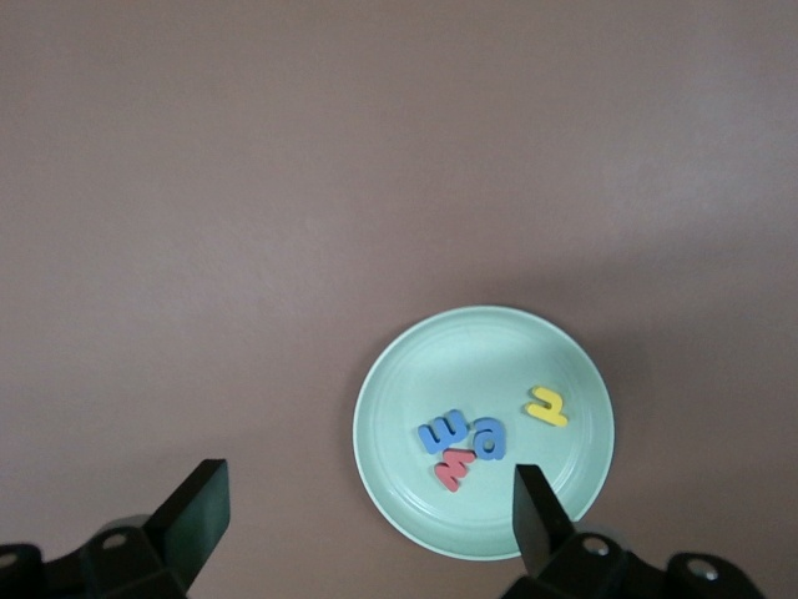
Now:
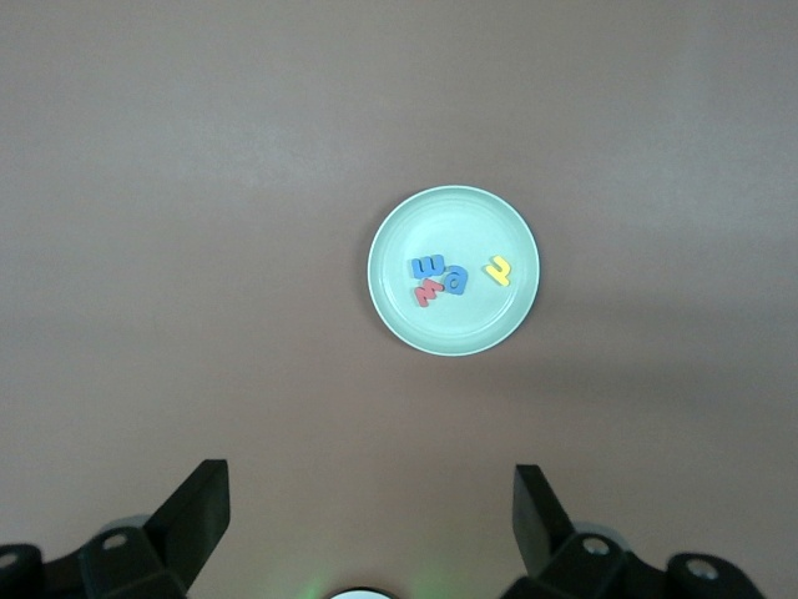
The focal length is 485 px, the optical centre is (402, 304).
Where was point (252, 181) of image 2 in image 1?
[165, 382]
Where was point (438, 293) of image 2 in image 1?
[469, 465]
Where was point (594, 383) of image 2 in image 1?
[739, 525]
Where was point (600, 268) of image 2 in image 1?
[691, 359]
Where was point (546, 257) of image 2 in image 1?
[608, 365]
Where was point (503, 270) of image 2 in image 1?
[552, 405]
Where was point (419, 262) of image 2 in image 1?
[429, 429]
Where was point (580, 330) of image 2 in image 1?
[691, 453]
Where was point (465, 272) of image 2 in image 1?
[500, 424]
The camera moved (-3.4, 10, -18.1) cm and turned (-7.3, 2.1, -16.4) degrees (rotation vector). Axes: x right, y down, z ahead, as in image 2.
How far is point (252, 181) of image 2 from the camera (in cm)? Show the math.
Same point in image 1: (165, 382)
Lens distortion: small
Corrected for the turn = (165, 382) rotated by (7.3, -2.1, 16.4) degrees = (140, 248)
Disparity in x = 140 - 252 = -112 px
Pixels from centre = 140 - 402 = -262 px
Depth = (focal length * move right - pixels from centre * move ahead) / disparity = (485 * (-3.4) - (-262) * (-18.1)) / (-112) = (-1649 - 4742.2) / (-112) = -6391.2 / (-112) = 57.1 cm
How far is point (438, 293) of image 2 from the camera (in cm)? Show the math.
Same point in image 1: (469, 465)
Lens distortion: small
Corrected for the turn = (469, 465) rotated by (7.3, -2.1, 16.4) degrees = (411, 409)
Disparity in y = 409 - 293 = 116 px
Pixels from centre = 409 - 304 = 105 px
Depth = (focal length * move down - pixels from centre * move ahead) / disparity = (485 * 10 - 105 * (-18.1)) / 116 = (4850 - (-1900.5)) / 116 = 6750.5 / 116 = 58.2 cm
